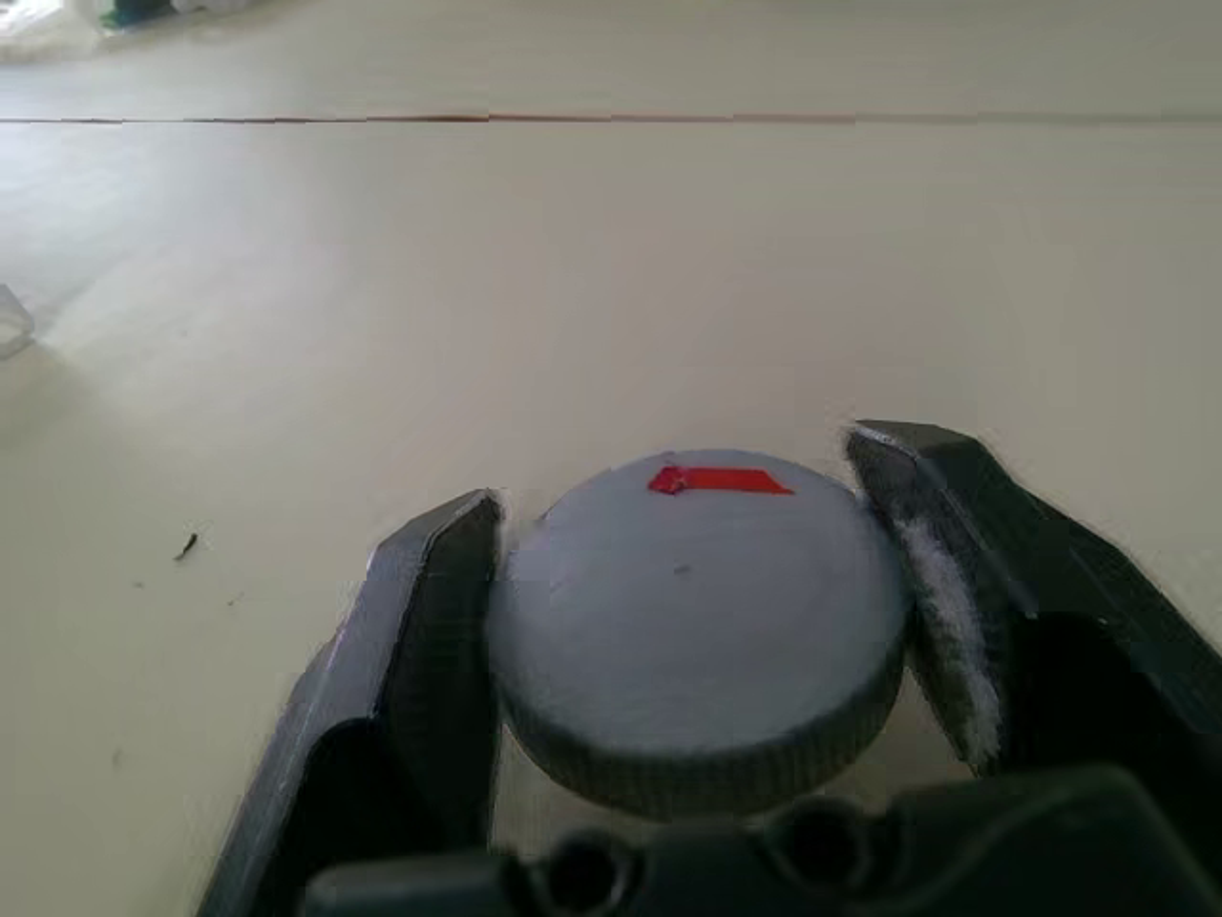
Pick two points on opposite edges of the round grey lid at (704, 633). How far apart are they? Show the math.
Physical size ≈ 4.4 cm
Endpoints: (490, 648), (907, 620)
Apparent size = sqrt((907 - 490)^2 + (648 - 620)^2) = 418 px
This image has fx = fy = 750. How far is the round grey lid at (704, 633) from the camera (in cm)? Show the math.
Distance from the camera = focal length * physical size / apparent size = 750 * 4.4 / 418 = 7.9 cm
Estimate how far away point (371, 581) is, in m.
0.079
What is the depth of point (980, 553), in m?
0.066
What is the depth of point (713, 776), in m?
0.068
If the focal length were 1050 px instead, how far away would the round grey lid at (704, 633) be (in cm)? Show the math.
Distance from the camera = focal length * physical size / apparent size = 1050 * 4.4 / 418 = 11.1 cm
